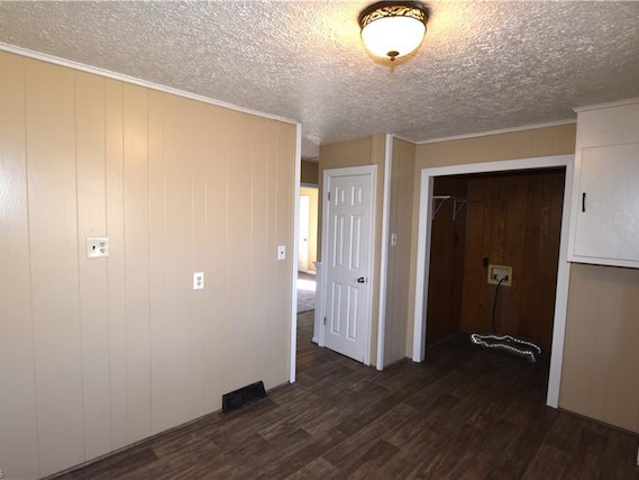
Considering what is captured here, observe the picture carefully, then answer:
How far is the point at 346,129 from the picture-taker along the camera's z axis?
127 inches

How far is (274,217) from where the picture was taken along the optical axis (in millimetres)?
2930

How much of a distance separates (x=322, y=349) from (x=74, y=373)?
102 inches

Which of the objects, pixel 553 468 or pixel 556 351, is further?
pixel 556 351

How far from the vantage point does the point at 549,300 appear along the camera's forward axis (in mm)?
4095

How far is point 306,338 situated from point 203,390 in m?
1.92

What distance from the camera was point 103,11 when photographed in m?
1.39

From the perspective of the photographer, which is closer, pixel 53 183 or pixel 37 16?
pixel 37 16

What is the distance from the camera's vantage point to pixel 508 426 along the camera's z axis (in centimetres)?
261

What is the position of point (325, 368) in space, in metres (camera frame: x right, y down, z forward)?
(0.06, 1.36, 3.52)

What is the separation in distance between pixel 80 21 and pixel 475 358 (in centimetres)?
446

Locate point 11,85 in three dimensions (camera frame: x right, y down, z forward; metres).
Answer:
(-1.61, -0.81, 1.71)

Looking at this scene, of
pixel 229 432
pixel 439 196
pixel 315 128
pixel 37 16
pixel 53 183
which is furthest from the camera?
pixel 439 196

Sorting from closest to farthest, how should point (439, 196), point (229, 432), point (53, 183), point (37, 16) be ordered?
point (37, 16)
point (53, 183)
point (229, 432)
point (439, 196)

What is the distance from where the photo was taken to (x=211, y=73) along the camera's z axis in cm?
198

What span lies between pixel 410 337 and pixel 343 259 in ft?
3.87

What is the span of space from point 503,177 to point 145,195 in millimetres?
4205

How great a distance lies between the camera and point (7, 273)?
5.75ft

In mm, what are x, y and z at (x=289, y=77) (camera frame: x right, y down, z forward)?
(-184, -988, 2009)

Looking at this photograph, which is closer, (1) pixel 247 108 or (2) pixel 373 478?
(2) pixel 373 478

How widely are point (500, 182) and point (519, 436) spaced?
10.1 feet

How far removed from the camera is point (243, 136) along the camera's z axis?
2.66 m

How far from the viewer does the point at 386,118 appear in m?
2.82
